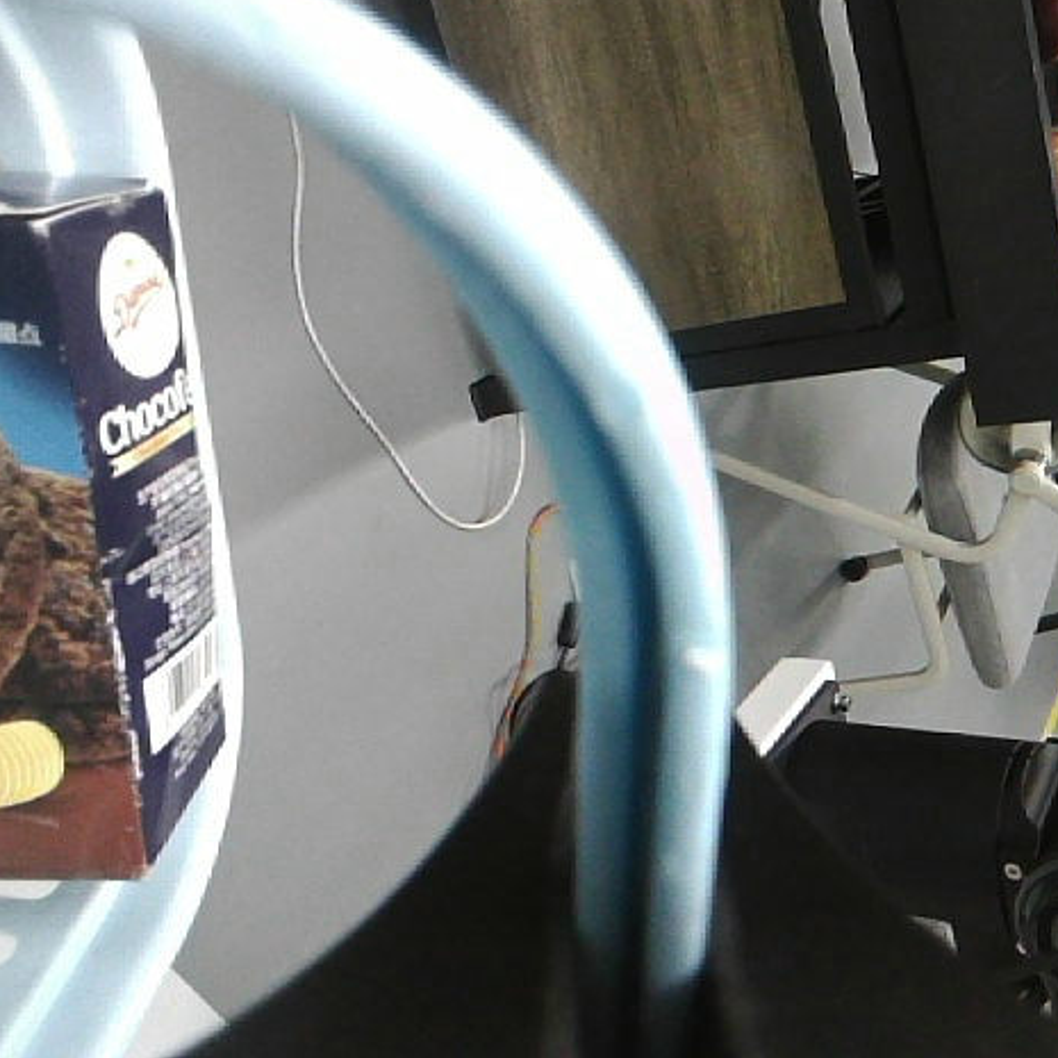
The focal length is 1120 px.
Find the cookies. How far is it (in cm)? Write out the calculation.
Position in the image: (94, 517)
Endpoints: (76, 192), (76, 879)
Size in pixels = 879 − 192 = 687 px
Actual size ≈ 12.5 cm
Distance = focal length × actual size ÷ size in pixels = 1120 × 12.5 ÷ 687 = 20.4 cm
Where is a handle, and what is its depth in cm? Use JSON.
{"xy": [608, 492], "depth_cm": 7.6}
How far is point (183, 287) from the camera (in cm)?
21.5
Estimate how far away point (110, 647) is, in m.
0.195
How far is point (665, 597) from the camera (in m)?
0.077
